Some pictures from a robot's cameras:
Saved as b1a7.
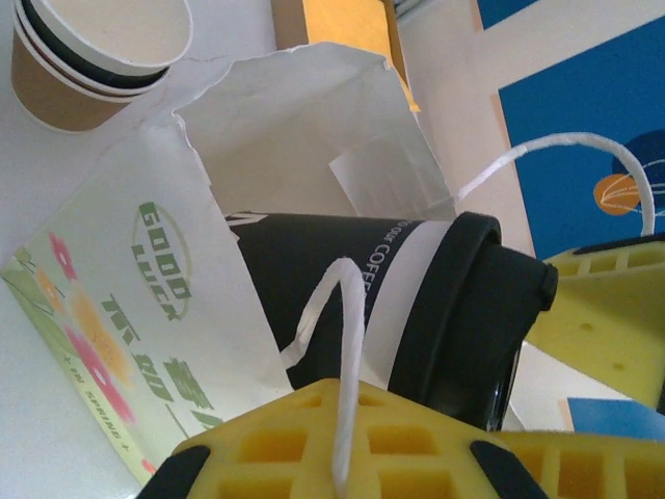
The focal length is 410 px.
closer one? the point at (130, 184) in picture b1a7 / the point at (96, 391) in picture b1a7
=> point at (130, 184) in picture b1a7
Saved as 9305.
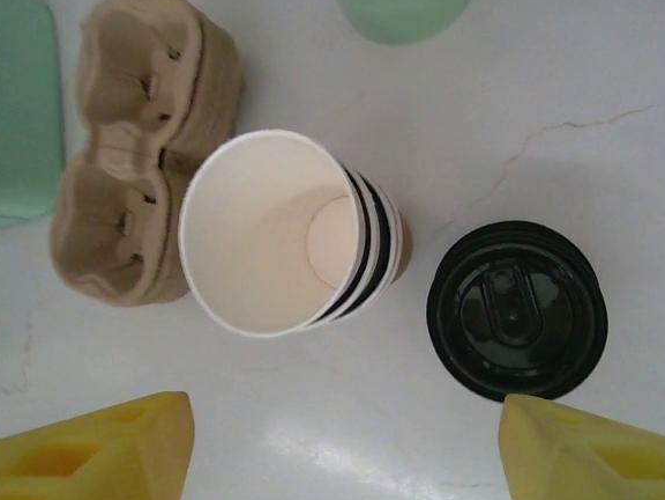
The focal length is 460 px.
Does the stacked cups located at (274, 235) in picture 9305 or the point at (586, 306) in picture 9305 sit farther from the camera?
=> stacked cups located at (274, 235) in picture 9305
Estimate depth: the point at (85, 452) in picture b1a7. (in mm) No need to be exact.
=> 287
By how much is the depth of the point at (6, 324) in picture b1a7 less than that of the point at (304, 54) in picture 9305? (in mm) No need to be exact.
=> 88
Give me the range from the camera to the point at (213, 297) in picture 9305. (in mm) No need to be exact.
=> 210
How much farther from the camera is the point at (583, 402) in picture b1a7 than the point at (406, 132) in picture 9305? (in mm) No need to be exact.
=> 337
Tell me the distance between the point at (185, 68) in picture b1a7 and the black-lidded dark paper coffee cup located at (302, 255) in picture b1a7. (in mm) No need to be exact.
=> 363
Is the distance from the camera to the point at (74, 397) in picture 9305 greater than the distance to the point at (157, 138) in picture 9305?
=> yes
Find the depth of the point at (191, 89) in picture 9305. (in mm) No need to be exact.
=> 294
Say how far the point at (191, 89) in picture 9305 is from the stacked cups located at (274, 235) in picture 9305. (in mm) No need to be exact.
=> 115
